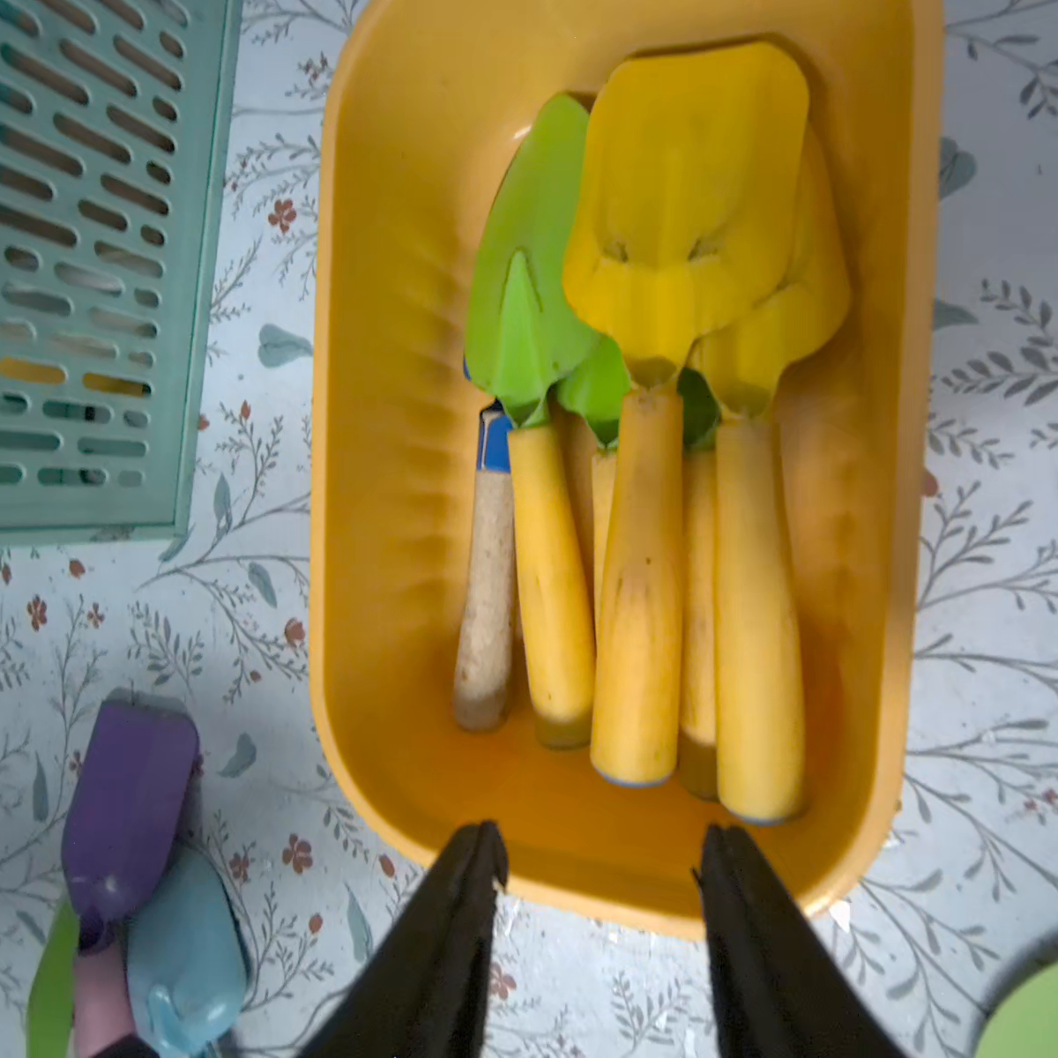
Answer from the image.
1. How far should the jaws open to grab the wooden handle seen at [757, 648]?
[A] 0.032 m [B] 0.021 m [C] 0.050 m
[B] 0.021 m
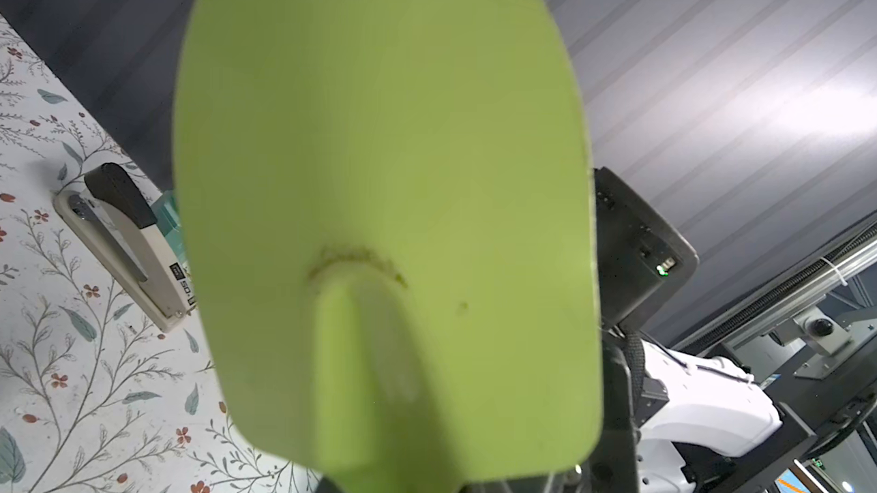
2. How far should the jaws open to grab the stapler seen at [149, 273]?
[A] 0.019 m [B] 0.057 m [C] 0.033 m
[B] 0.057 m
